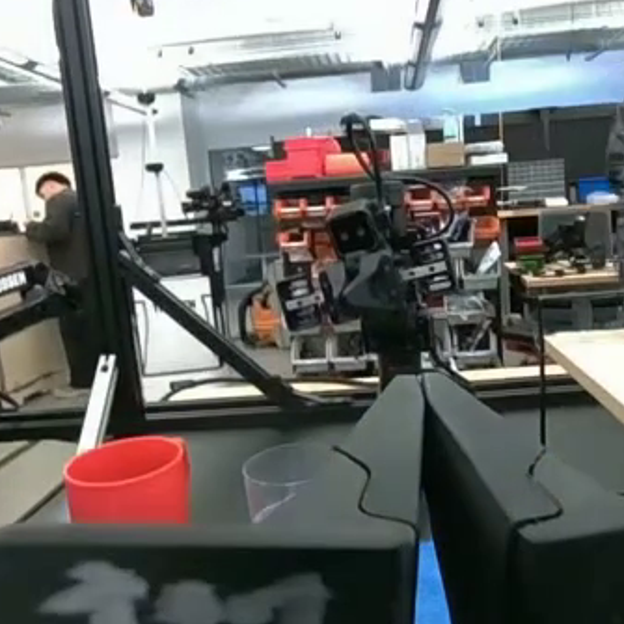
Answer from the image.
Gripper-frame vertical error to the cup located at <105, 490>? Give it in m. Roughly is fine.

0.22 down

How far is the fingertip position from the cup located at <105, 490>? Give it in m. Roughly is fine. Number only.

0.38

